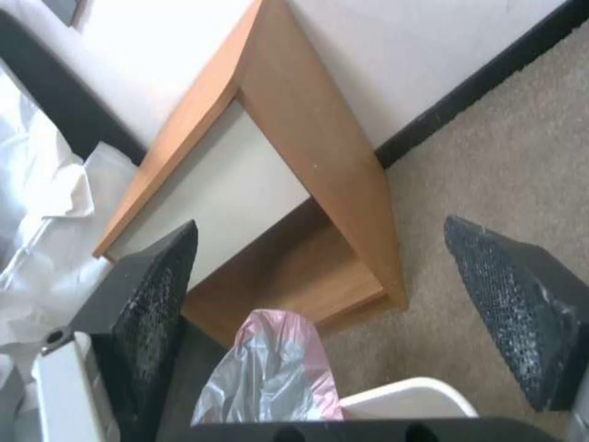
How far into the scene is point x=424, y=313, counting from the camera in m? approx. 0.545 m
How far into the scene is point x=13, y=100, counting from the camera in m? approx. 0.611 m
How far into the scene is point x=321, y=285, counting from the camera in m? approx. 0.669 m
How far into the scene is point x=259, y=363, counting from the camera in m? approx. 0.327 m
